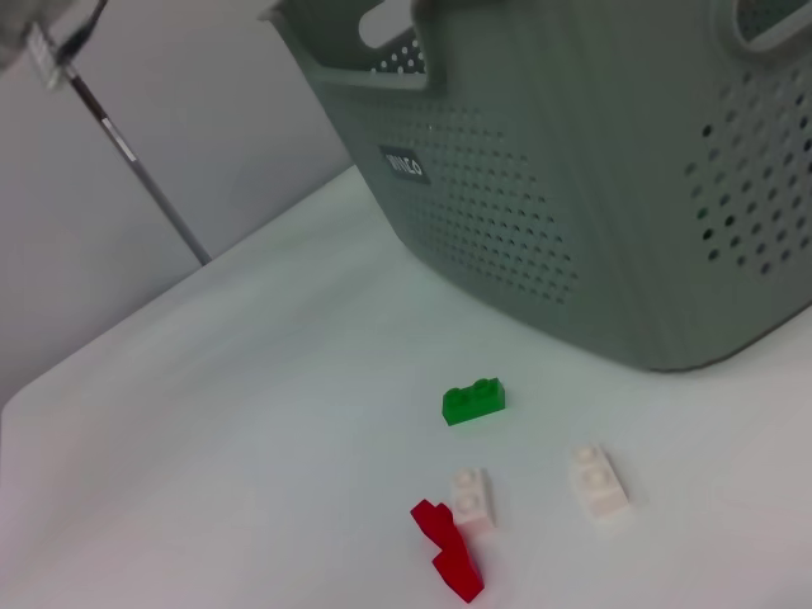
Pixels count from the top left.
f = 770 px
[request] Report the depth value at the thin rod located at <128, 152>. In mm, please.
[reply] 756 mm
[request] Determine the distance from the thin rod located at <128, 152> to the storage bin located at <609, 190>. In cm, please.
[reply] 59.3 cm
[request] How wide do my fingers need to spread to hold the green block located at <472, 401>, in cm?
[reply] 1.7 cm
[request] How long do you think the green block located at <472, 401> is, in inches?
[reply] 1.3 in
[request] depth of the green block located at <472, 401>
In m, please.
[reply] 0.393 m
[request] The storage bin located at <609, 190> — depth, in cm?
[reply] 29.3 cm
